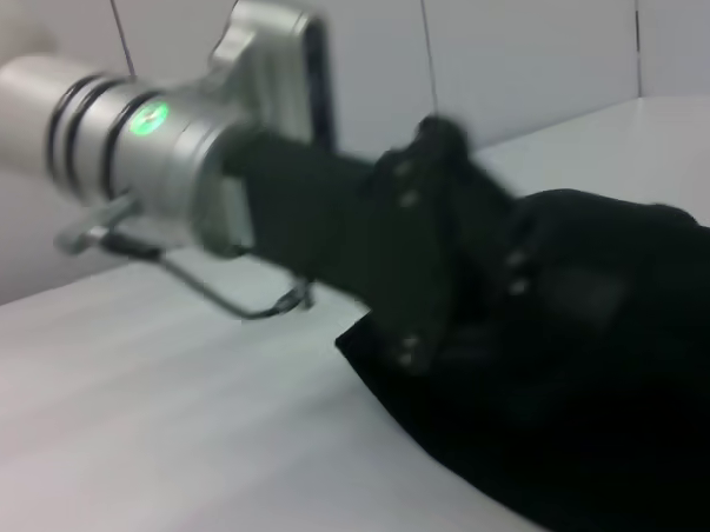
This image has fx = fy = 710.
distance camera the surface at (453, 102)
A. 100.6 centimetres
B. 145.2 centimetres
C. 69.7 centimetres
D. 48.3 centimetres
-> A. 100.6 centimetres
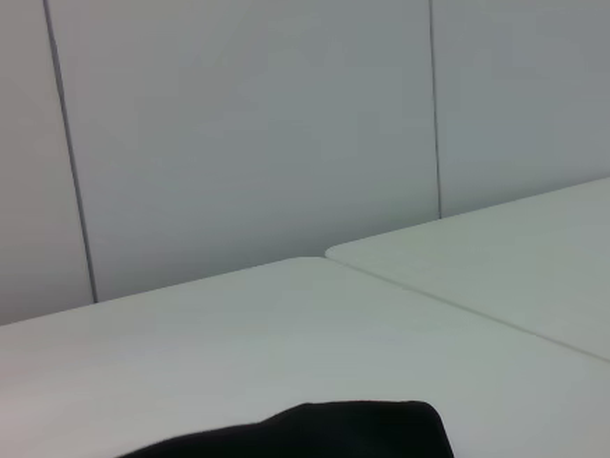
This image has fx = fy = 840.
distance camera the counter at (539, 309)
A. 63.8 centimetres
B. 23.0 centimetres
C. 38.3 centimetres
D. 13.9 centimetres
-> A. 63.8 centimetres
